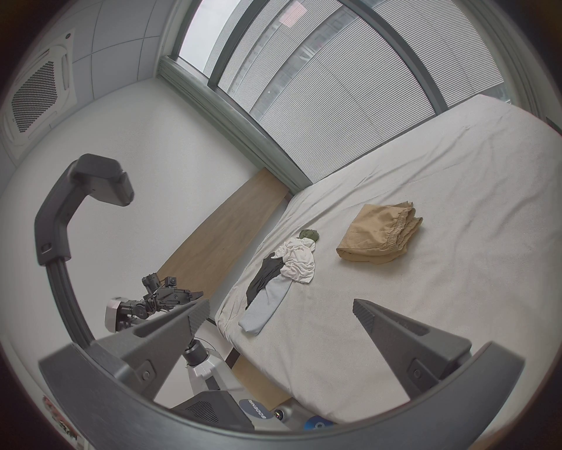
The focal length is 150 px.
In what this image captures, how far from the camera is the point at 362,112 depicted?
0.958m

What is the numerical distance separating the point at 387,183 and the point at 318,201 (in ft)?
1.728

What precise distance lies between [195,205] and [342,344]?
50.30 inches

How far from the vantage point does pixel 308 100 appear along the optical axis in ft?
3.556

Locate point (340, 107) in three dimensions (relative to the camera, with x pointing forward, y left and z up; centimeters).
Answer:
(100.9, -50.0, 97.7)

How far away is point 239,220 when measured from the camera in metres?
1.278

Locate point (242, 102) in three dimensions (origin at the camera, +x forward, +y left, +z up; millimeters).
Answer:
(1329, 404, 1312)

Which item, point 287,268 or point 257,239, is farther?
point 257,239

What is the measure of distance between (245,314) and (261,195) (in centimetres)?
110.9

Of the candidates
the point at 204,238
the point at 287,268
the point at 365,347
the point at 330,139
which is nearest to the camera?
the point at 365,347

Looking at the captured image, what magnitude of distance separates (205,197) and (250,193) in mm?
419

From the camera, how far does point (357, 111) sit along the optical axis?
0.972 m

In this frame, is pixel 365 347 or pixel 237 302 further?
pixel 237 302

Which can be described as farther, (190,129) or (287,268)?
(190,129)

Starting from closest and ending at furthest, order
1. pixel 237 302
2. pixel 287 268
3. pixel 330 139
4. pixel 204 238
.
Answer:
pixel 287 268
pixel 237 302
pixel 204 238
pixel 330 139

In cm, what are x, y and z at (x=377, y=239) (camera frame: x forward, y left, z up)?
(37.7, -27.1, -3.7)

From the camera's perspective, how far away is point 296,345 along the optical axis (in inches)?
15.04

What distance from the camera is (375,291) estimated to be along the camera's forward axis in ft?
1.123

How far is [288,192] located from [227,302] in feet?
4.163

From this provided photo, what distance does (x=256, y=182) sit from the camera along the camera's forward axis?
150.7 centimetres

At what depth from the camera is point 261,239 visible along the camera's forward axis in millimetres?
1358

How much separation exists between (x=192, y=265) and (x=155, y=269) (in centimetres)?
27.1

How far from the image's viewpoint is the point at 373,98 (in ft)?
2.755
